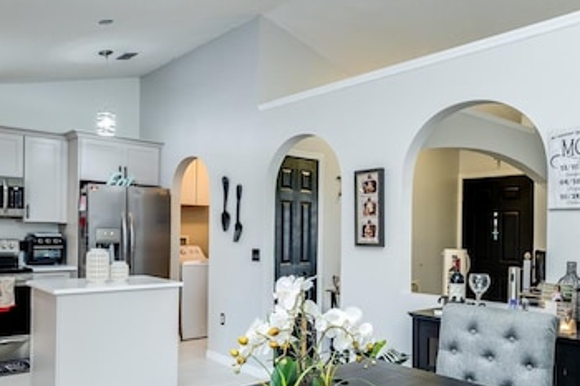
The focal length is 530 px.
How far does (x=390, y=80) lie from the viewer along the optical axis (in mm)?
3891

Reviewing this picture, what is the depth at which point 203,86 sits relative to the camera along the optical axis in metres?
5.84

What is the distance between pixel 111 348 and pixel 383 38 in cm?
373

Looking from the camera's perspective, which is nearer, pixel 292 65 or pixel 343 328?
pixel 343 328

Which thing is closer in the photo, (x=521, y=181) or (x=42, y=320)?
(x=42, y=320)

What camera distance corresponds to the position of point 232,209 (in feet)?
17.6

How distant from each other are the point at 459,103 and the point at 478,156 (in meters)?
4.18

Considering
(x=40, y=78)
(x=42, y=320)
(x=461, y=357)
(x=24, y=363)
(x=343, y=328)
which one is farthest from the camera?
(x=40, y=78)

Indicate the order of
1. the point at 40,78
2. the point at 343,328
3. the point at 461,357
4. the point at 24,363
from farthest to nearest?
the point at 40,78
the point at 24,363
the point at 461,357
the point at 343,328

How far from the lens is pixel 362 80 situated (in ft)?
13.4

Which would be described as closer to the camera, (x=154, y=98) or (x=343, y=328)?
(x=343, y=328)

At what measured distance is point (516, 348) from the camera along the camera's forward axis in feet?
7.01

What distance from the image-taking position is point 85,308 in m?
3.47

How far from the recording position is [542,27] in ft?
10.2

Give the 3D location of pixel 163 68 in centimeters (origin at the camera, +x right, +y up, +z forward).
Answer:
(-154, 149, 651)

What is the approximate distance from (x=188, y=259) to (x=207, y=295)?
81 cm

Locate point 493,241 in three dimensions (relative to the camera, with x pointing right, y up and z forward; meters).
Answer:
(2.66, -0.65, 7.16)

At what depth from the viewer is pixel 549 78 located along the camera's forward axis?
3075mm

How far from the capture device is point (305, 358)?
4.60 feet

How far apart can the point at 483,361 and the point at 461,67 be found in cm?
198

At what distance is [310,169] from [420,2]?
201 centimetres

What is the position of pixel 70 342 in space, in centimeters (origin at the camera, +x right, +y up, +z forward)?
(-145, -99, 340)

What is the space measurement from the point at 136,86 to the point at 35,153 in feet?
5.84
